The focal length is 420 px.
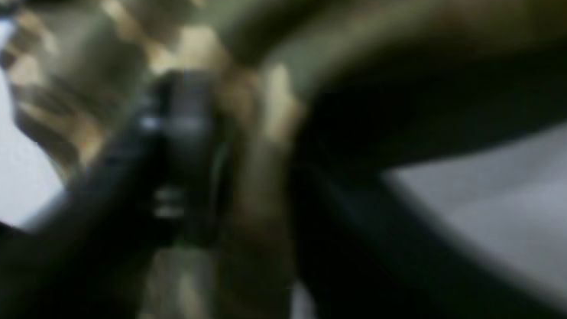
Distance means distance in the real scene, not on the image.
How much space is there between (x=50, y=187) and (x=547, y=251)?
0.170m

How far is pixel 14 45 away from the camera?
16.7 centimetres

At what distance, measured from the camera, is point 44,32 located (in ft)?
0.514

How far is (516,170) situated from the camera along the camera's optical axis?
0.322ft

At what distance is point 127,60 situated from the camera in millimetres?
140

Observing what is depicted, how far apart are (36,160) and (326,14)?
0.455 feet

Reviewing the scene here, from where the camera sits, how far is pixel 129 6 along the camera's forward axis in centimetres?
13.2

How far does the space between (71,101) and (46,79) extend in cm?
1.4

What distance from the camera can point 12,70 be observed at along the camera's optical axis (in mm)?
168

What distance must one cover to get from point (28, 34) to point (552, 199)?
18.7cm

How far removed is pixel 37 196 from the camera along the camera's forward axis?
0.565ft

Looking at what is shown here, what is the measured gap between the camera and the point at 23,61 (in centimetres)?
16.3

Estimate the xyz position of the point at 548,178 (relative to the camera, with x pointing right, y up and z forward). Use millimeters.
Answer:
(55, -4, 96)

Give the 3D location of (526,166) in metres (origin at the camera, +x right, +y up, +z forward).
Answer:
(0.052, -0.001, 0.097)

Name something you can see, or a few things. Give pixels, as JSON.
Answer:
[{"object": "bunched sleeve cloth", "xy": [247, 101]}]
